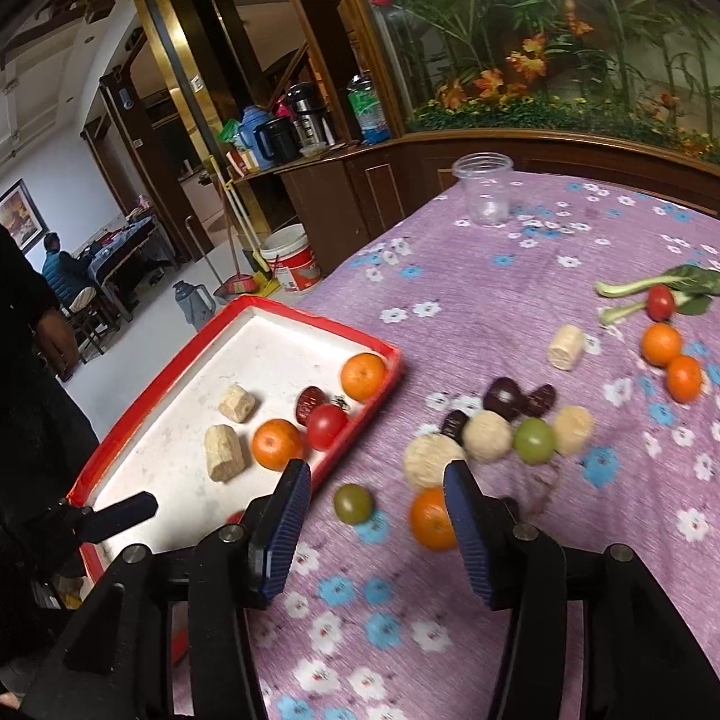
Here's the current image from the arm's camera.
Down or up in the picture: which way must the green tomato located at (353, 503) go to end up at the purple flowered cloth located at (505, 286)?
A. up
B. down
A.
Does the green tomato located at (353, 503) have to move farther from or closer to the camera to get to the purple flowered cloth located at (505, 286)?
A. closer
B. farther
B.
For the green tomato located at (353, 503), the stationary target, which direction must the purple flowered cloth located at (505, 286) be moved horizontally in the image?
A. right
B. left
B.
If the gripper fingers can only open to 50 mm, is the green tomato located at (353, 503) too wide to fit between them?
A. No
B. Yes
A.
